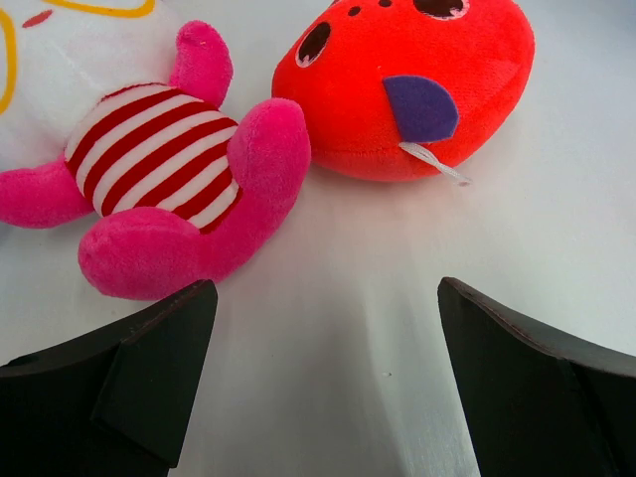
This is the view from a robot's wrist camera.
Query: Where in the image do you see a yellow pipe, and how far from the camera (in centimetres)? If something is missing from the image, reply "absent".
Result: absent
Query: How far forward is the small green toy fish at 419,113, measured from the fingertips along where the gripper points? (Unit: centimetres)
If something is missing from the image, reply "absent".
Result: absent
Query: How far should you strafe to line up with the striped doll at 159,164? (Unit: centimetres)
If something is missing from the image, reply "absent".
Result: Left 7.1 centimetres.
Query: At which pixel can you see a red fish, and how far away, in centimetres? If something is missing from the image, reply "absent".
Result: 407,79, 15.9 centimetres
